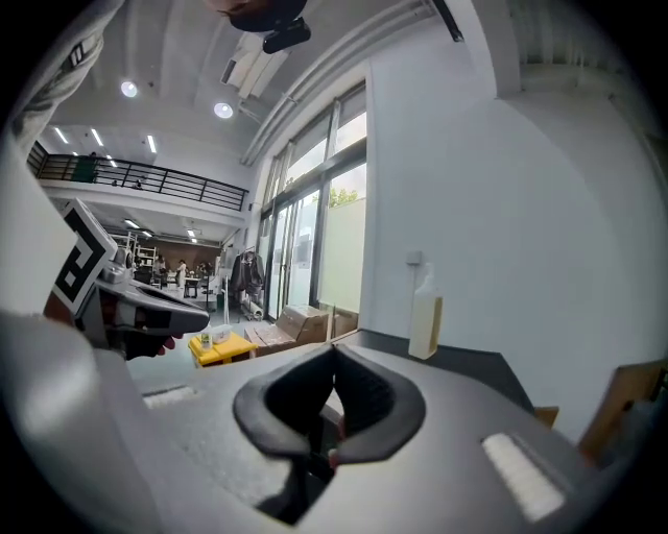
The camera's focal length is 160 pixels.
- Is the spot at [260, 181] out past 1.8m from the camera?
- Yes.
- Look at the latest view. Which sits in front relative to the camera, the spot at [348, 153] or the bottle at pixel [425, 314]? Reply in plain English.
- It's the bottle at pixel [425, 314].
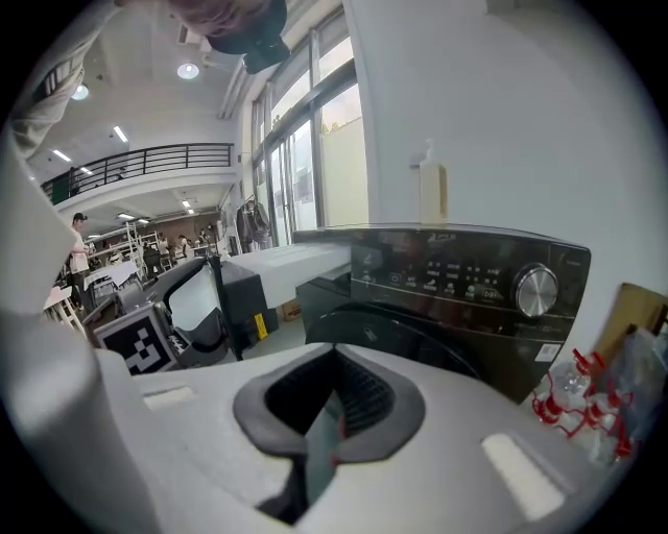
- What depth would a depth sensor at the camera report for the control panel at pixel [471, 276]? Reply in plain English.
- 0.16m.
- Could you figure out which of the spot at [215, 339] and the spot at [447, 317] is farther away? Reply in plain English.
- The spot at [447, 317] lies farther out.
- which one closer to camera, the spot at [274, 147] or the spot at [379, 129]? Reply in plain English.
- the spot at [379, 129]
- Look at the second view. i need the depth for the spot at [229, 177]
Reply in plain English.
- About 3.69m.
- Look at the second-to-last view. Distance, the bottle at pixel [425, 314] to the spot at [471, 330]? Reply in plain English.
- Approximately 0.50m.
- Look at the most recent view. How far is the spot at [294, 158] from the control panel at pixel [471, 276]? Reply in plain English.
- Roughly 2.68m in a straight line.
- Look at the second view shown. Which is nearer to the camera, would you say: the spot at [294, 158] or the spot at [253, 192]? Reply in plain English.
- Closer: the spot at [294, 158]
